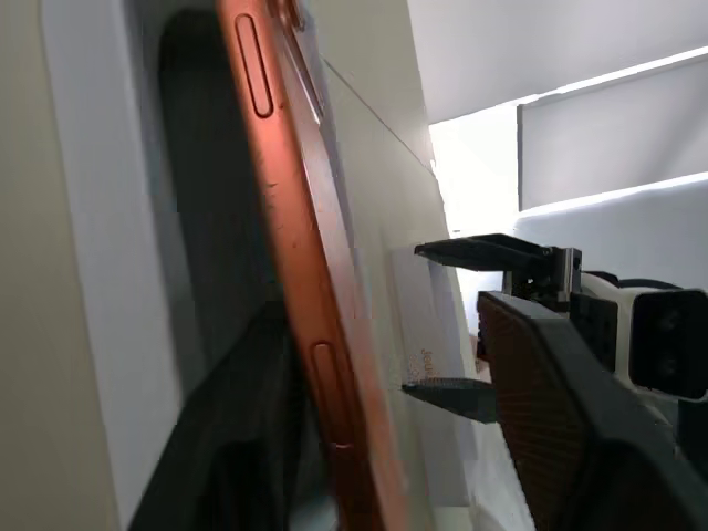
**Question:** Distance from the box floor at (100, 278) to point (545, 252)? Reply in plain English.
**Answer:** That's roughly 8.1 inches.

**Question:** What is the Euclidean distance between point (141, 96) and point (351, 377)? Reply in plain English.
**Answer:** Best guess: 2.7 inches.

**Question:** Can you tell if the box floor at (100, 278) is closer to the camera than point (545, 252)? Return a boolean.
**Answer:** true

**Question:** Find the distance between point (601, 381) and the camera. Reply in plain English.
**Answer:** That's 2.5 inches.

**Question:** Tell me how far into the scene point (178, 262) sits, measured from the camera. Reply in plain English.
**Answer:** I'd estimate 3.4 inches.

**Question:** Check whether the distance from the camera to point (141, 96) exceeds 2 inches. Return a boolean.
**Answer:** true

**Question:** How far apart, point to point, are point (601, 381) and point (178, 262)? Reply in plain English.
**Answer:** Close to 3.1 inches.

**Question:** Let me know the depth of point (92, 500). Reply in plain English.
**Answer:** It's about 3.1 inches away.

